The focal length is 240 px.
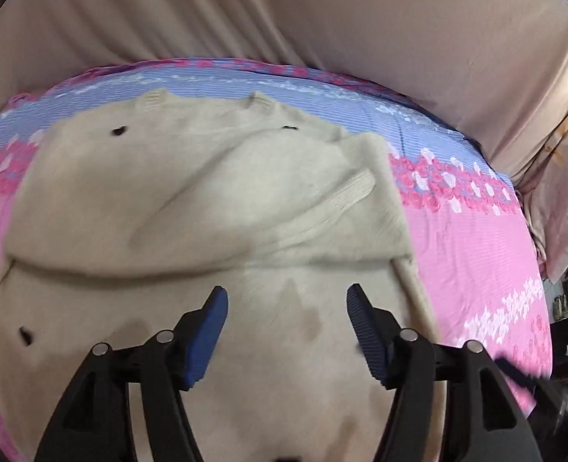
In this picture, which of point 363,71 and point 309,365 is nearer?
point 309,365

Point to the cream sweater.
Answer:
(193,206)

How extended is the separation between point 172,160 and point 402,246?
256 mm

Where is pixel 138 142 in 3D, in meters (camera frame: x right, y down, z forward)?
(-0.169, -0.101, 0.228)

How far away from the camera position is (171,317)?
0.532 ft

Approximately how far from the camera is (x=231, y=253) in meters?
0.20

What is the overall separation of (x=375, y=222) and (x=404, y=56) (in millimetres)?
341

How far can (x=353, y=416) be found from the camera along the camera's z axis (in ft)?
0.50

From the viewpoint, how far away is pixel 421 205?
308 mm

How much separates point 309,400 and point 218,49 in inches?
21.16

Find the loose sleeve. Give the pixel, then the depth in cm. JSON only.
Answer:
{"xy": [326, 202], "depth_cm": 23.1}

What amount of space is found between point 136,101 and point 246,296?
11.50 inches

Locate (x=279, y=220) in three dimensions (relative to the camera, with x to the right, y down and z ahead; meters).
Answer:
(-0.004, -0.009, 0.209)

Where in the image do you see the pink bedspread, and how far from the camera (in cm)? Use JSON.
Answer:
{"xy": [475, 253], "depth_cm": 29.7}

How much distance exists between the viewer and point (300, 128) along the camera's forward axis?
30.2 cm

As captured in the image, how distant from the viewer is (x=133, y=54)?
12.49 inches

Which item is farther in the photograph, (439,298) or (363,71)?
(363,71)

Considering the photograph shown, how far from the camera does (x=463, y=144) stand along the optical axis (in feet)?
1.48

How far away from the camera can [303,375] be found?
0.540 ft

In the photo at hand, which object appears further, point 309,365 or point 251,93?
point 251,93
